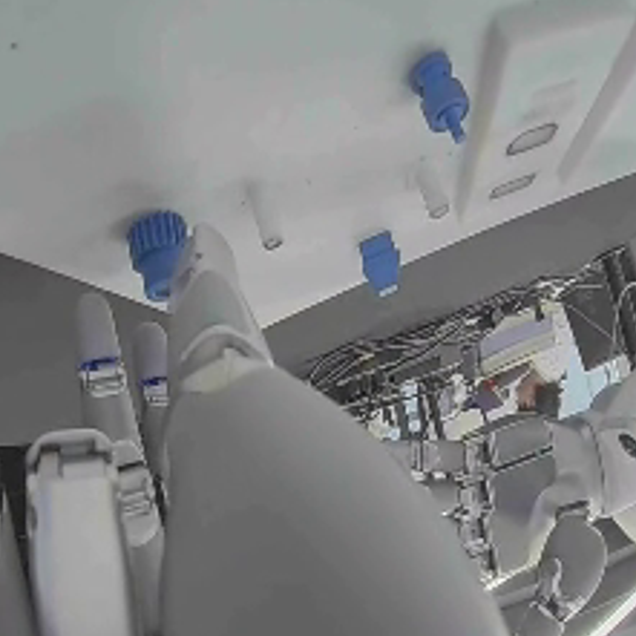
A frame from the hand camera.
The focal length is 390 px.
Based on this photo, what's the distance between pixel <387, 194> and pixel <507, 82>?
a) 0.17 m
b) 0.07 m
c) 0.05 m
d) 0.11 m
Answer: b)
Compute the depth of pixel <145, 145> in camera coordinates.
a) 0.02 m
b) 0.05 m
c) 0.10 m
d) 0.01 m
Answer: c)
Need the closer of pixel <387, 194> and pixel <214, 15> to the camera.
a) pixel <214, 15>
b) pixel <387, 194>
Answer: a)
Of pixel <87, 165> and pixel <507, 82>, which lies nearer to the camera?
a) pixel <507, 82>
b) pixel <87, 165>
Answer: b)
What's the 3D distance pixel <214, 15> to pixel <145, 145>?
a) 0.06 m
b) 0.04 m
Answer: b)
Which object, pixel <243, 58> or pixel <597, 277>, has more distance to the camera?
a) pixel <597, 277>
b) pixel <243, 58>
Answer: a)
